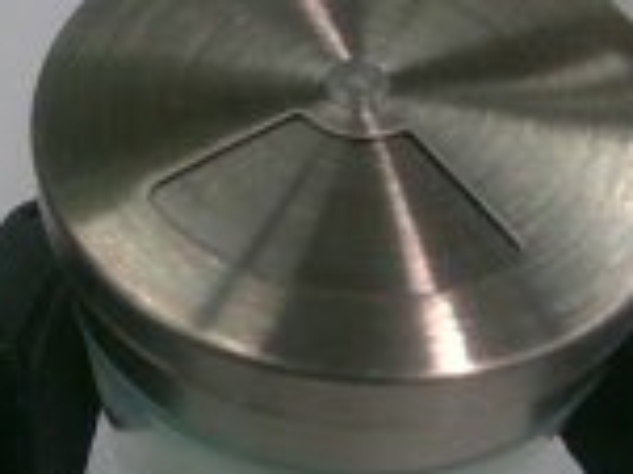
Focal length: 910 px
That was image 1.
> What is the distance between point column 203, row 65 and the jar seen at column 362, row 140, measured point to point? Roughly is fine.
16 mm
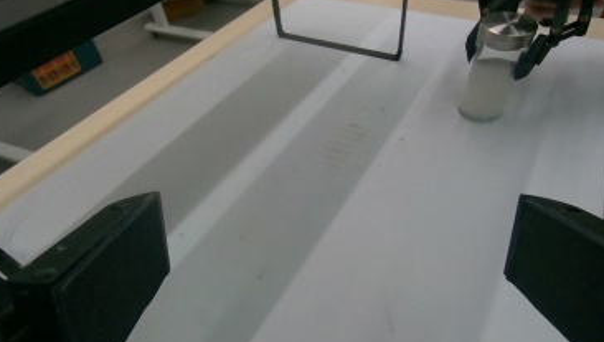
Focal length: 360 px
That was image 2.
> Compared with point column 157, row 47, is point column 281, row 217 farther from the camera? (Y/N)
N
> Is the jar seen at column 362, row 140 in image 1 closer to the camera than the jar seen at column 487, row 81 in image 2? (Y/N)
Y
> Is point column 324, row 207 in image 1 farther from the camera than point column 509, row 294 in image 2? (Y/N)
N
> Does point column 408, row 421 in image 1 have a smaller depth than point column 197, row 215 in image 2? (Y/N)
Y
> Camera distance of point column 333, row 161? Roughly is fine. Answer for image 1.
73 mm
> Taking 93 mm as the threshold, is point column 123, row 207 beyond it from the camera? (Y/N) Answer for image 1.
N
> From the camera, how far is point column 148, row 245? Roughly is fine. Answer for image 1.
67 mm
